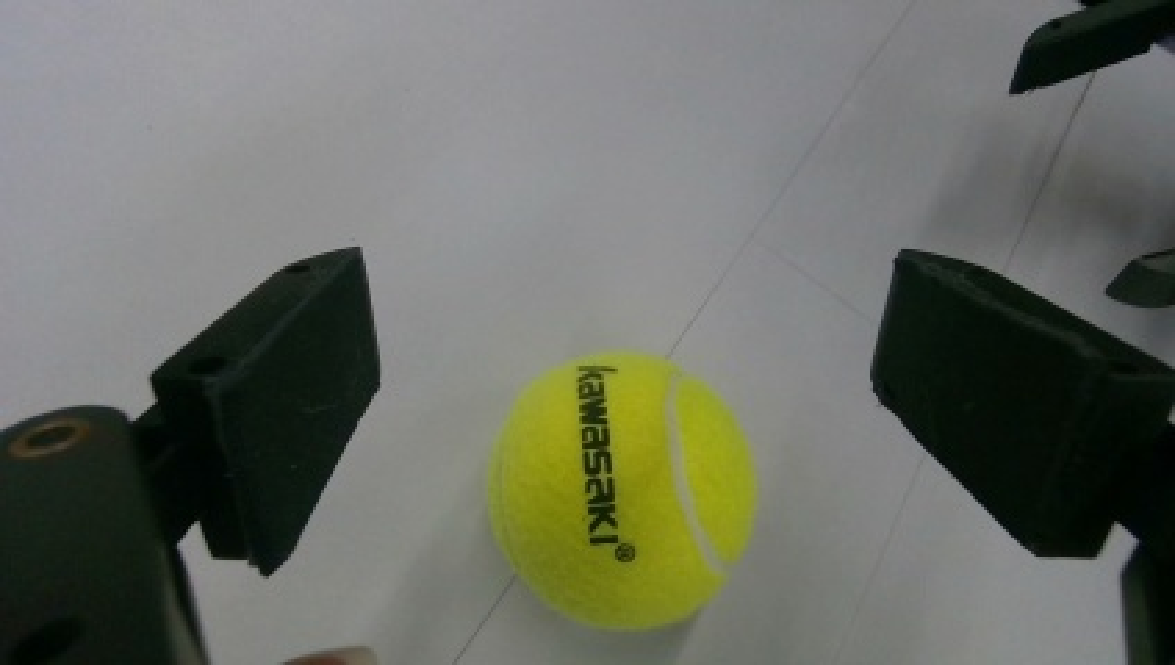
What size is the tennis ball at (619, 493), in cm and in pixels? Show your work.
True size ≈ 5.9 cm
Edges: (552, 606), (689, 378)
Size in pixels = √((689 − 552)² + (606 − 378)²) = 266 px
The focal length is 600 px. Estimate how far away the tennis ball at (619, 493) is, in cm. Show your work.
Depth = focal length × true size ÷ size in pixels = 600 × 5.9 ÷ 266 = 13.3 cm
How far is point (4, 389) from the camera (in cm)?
16.6
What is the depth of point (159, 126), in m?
0.204
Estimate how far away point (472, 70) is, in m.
0.237
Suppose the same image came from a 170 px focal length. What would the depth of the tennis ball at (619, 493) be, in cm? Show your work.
Depth = focal length × true size ÷ size in pixels = 170 × 5.9 ÷ 266 = 3.8 cm
